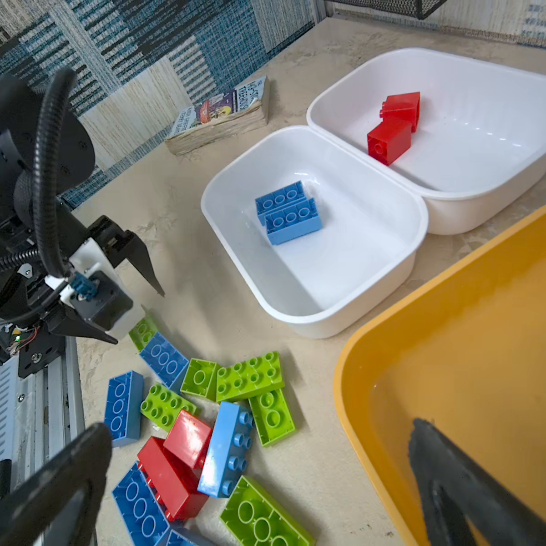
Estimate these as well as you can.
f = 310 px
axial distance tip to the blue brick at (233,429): 10.9cm.
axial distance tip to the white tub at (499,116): 29.4cm.
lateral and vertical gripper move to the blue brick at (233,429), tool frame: Left by 2.0cm; down by 13.7cm.
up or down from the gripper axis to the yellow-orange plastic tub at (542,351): Down.
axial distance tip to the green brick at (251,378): 14.4cm.
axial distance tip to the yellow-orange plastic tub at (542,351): 11.2cm.
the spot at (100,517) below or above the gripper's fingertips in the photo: Below.
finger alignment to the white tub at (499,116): Right by 25.8cm; up by 7.6cm.
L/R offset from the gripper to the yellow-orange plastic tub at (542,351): Right by 21.0cm.
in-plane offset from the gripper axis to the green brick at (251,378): Left by 0.5cm; down by 11.9cm.
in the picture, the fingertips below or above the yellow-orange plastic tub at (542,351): Below.
